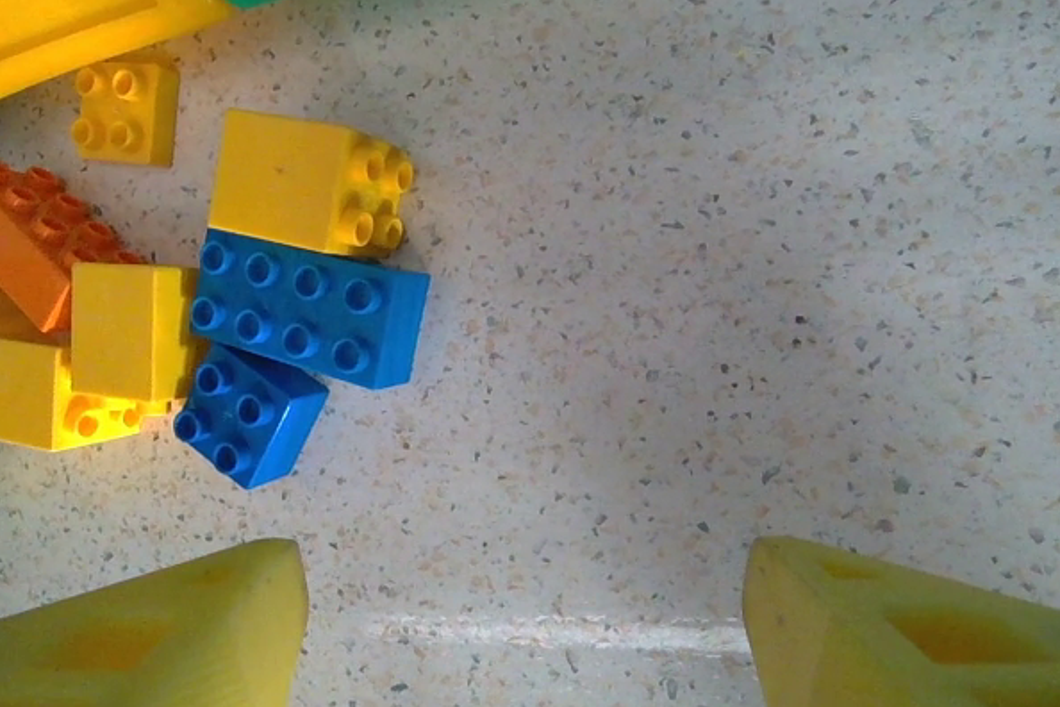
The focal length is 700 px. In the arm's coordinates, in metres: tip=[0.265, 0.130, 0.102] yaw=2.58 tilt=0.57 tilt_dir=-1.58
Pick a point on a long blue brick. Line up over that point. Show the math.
Long blue brick: pixel (338, 316)
Going straight down, the gripper lands at: (637, 454)
Error right in the picture ≈ -0.075 m
Error up in the picture ≈ 0.037 m
Picture right, in the arm's axes = (cos(yaw), sin(yaw)) = (cos(2.58), sin(2.58)) = (-0.846, 0.533)
Picture up, in the arm's axes = (-sin(yaw), cos(yaw)) = (-0.533, -0.846)
Move = error right · picture right + error up · picture up = -0.075 · (-0.846, 0.533) + 0.037 · (-0.533, -0.846) = (0.044, -0.071) m
New position = tip + move = (0.265, 0.130) + (0.044, -0.071) = (0.309, 0.059) m
Length of the move = √(0.044² + (-0.071)²) = 0.084 m
Already lined up (within 0.02 m)? 0.084 ≥ 0.02, so no
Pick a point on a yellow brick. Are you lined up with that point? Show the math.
Yellow brick: pixel (318, 186)
Going straight down, the gripper lands at: (637, 454)
Error right in the picture ≈ -0.073 m
Error up in the picture ≈ 0.069 m
Picture right, in the arm's axes = (cos(yaw), sin(yaw)) = (cos(2.58), sin(2.58)) = (-0.846, 0.533)
Picture up, in the arm's axes = (-sin(yaw), cos(yaw)) = (-0.533, -0.846)
Move = error right · picture right + error up · picture up = -0.073 · (-0.846, 0.533) + 0.069 · (-0.533, -0.846) = (0.025, -0.097) m
New position = tip + move = (0.265, 0.130) + (0.025, -0.097) = (0.290, 0.033) m
Length of the move = √(0.025² + (-0.097)²) = 0.100 m
Lined up (within 0.02 m)? 0.100 ≥ 0.02, so no
